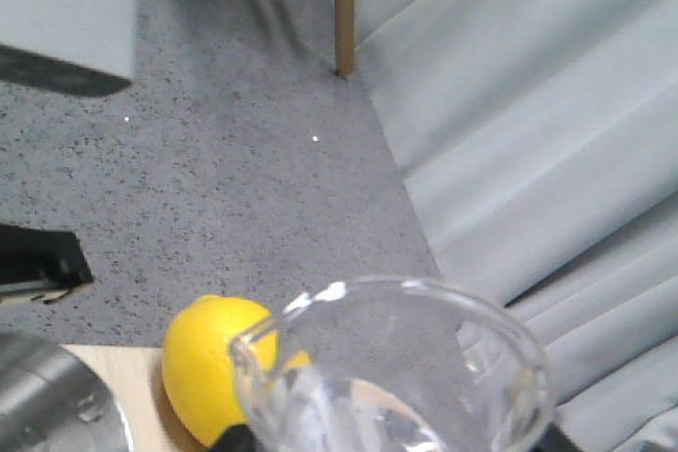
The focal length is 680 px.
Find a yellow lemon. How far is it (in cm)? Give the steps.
Position in the image: (195, 361)
Opposite edges: (192, 435), (224, 297)
Apparent span = √((224 - 192)² + (435 - 297)²) = 142 px
Physical span ≈ 6.7 cm
Distance from the camera = focal length · physical span / apparent span = 680 · 6.7 / 142 = 32.1 cm
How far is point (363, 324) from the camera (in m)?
0.119
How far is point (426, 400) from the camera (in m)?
0.127
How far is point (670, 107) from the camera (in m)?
0.577
